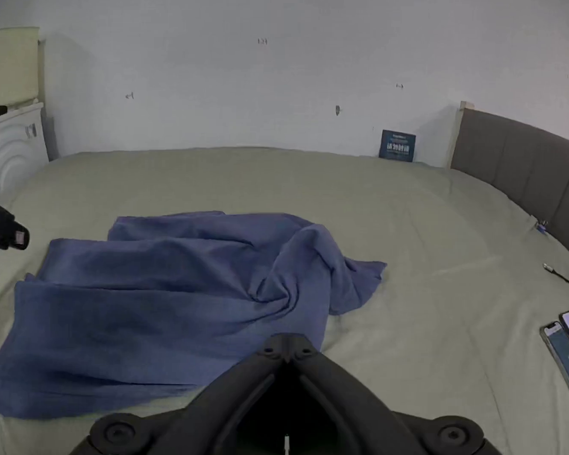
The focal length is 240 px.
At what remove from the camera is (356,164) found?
2.734 ft

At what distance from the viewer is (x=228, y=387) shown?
66mm

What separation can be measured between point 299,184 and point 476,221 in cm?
46.2

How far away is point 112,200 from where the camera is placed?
0.485 m

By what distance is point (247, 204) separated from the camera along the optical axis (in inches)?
19.32

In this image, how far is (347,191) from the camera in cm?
58.4

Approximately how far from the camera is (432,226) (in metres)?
0.446

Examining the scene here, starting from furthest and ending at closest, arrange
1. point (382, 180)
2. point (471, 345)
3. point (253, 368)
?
point (382, 180)
point (471, 345)
point (253, 368)

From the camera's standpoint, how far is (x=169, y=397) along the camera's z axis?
164 mm

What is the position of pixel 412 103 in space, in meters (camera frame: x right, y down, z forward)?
(0.577, -0.562, 0.909)

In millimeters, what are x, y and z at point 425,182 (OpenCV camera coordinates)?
(456, -147, 696)

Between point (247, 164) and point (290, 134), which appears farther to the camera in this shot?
point (290, 134)

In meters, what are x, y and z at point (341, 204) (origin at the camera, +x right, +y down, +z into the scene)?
(0.122, -0.050, 0.514)

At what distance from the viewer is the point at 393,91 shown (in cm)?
89.1

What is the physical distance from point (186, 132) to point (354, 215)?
0.890m

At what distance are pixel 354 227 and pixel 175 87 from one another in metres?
0.988

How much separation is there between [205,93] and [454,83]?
1149mm

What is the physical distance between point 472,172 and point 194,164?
3.476ft

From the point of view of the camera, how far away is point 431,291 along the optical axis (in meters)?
0.299

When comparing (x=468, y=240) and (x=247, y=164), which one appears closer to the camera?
(x=468, y=240)

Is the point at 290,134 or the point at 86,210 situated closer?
the point at 86,210

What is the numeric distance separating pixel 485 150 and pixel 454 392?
0.933 m

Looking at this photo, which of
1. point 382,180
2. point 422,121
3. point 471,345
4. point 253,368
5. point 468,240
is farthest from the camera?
point 422,121
